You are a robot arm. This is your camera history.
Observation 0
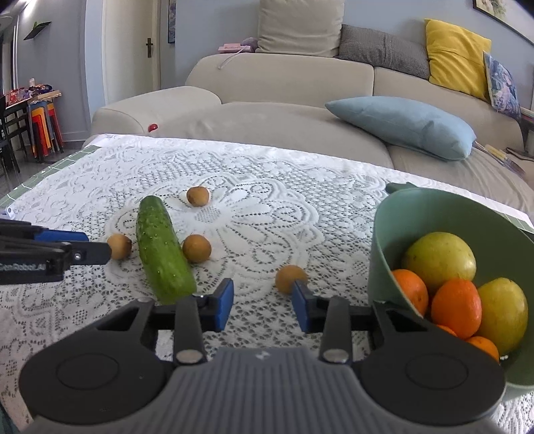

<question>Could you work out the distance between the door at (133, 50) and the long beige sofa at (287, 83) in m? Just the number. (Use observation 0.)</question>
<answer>2.133</answer>
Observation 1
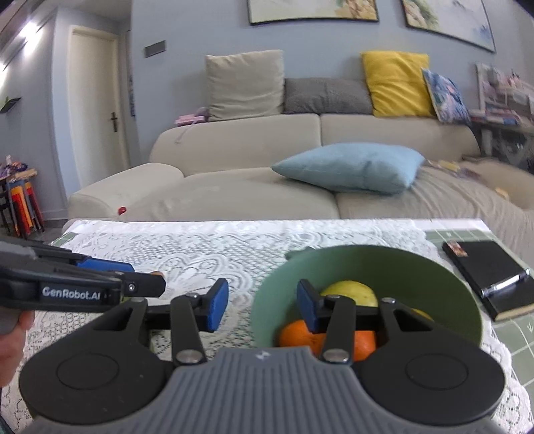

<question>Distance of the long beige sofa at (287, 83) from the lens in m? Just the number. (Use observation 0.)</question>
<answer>1.070</answer>
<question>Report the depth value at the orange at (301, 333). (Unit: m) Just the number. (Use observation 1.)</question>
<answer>0.203</answer>
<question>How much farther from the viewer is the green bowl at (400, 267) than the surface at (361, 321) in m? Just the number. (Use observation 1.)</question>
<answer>0.151</answer>
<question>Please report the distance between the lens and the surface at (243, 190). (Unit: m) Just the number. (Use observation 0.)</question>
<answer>0.347</answer>
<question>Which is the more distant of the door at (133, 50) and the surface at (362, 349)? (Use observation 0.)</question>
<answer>door at (133, 50)</answer>
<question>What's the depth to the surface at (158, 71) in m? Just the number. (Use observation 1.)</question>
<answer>1.353</answer>
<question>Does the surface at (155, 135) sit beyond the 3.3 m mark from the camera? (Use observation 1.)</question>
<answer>no</answer>
